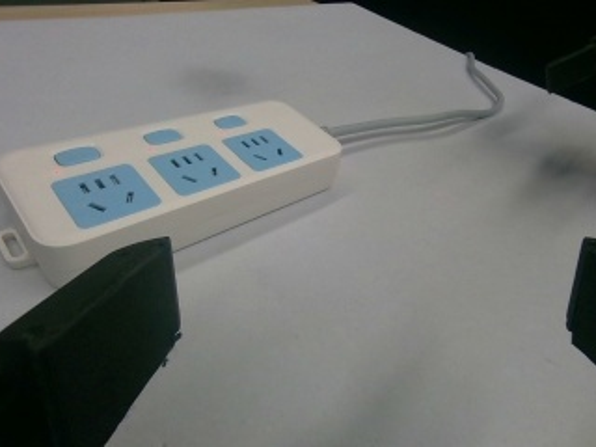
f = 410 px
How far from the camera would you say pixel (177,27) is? approx. 422 millimeters
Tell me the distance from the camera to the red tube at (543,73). can't see any red tube
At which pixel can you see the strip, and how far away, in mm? (172,183), 197 millimeters
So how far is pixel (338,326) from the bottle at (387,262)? not found
